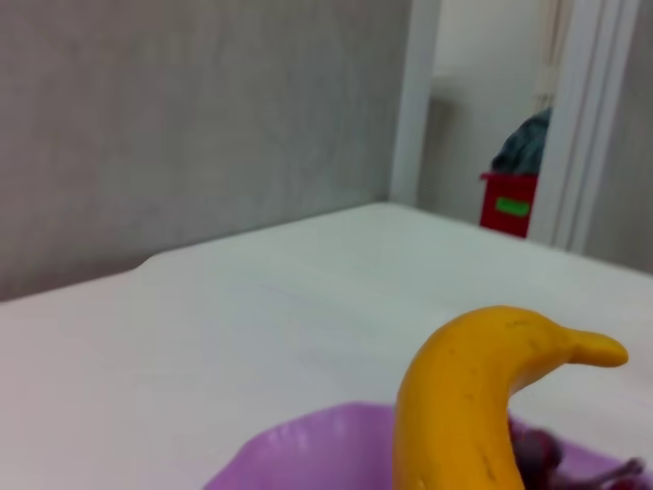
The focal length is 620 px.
What's the distance between the point at x=460, y=37 and the red box seen at x=510, y=202 (inches)? Leave out the unit. 25.1
The red box seen at x=510, y=202 is further than the point at x=318, y=93 by how much (inches)? Leave out the unit. 30.0
I want to know how far the point at x=649, y=166 is from the camera. I need it in inches. Leave out the unit. 45.7
Tell me how far into the scene the point at x=182, y=108 sits, measured from the camera. I need it in inches. Leave out the unit. 27.7
Depth of the point at x=460, y=37 from the viewer (inches)? Leave out the unit. 77.3
Which lies at a shorter distance from the camera: the point at x=582, y=103 or the point at x=324, y=86? point at x=324, y=86
Work out how far the point at x=333, y=363 is from the camera's viewpoint. I need it in inches. Leave out the unit. 20.6
